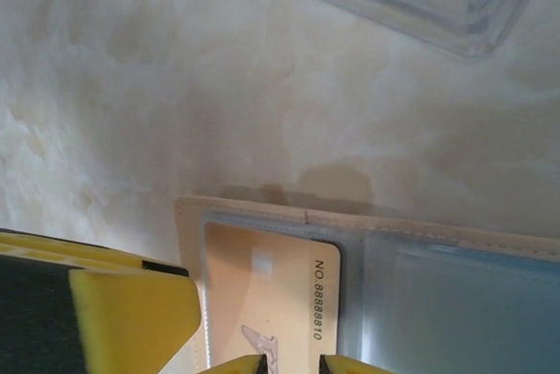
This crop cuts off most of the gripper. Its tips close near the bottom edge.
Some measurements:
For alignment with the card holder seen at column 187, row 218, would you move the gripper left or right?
left
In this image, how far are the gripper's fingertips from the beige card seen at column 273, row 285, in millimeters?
33
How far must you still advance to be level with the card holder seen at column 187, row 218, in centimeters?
7.0
